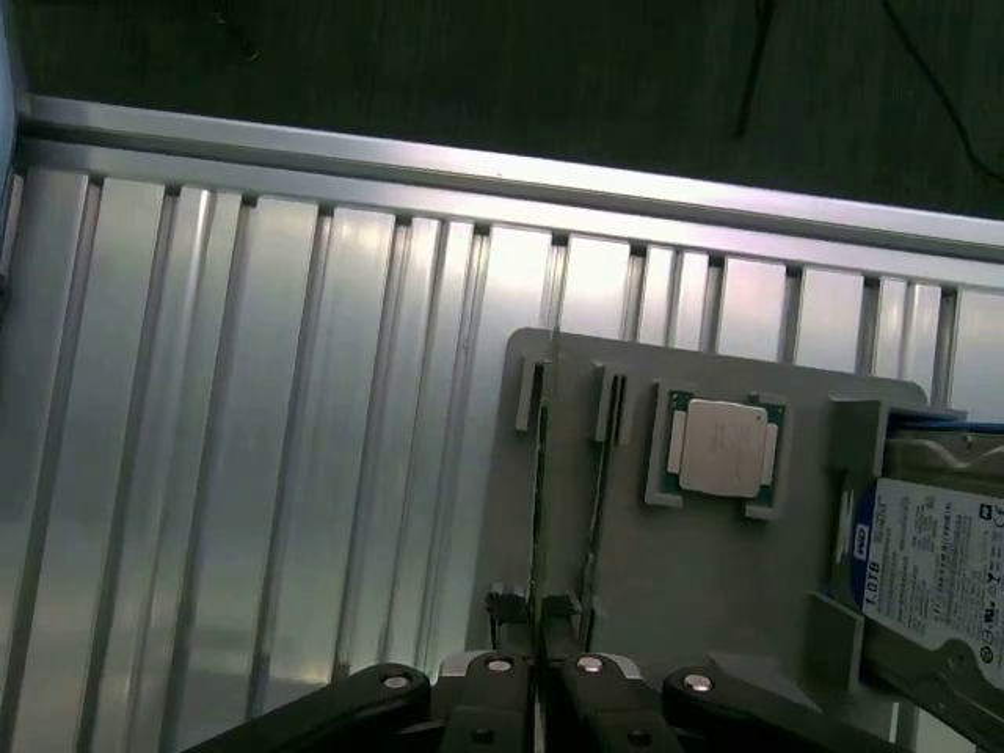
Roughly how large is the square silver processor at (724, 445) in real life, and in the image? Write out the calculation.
Actual size ≈ 4.2 cm
Endpoints: (717, 495), (730, 403)
Size in the image = √((730 - 717)² + (495 - 403)²) = 93 px
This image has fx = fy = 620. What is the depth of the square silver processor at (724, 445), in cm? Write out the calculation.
Depth = focal length · actual size / size in the image = 620 · 4.2 / 93 = 28.0 cm
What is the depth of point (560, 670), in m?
0.108
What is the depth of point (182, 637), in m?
0.299
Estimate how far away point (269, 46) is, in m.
1.171
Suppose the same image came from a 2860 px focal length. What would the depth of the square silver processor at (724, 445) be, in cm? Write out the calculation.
Depth = focal length · actual size / size in the image = 2860 · 4.2 / 93 = 129.2 cm
